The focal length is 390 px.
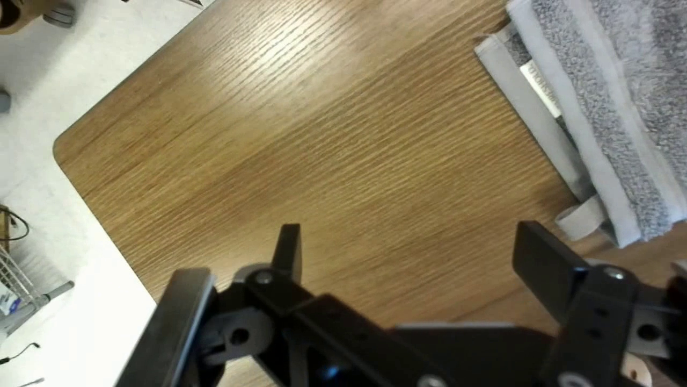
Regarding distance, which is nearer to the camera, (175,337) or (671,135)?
(175,337)

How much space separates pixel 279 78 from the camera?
286mm

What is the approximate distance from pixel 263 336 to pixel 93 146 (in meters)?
0.30

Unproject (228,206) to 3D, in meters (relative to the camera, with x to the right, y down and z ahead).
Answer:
(-0.094, 0.009, 0.320)

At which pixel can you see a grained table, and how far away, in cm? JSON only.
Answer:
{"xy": [300, 172], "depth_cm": 30.0}

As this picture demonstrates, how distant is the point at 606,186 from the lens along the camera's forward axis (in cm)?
24.8

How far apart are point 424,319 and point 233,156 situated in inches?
7.73

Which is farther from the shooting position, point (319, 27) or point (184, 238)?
point (184, 238)

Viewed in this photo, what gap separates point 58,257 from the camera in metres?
1.24

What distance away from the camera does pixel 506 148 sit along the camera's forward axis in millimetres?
267

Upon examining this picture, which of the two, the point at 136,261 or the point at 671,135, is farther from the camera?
the point at 136,261

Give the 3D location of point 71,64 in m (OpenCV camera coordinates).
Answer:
(-0.740, -0.354, 1.070)

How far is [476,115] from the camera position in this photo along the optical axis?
265mm

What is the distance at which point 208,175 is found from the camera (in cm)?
31.6

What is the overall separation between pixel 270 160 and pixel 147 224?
13.0 centimetres

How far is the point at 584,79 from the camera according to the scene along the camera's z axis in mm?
243

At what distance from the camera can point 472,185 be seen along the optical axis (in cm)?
27.7

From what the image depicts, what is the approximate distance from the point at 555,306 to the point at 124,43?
1.18m
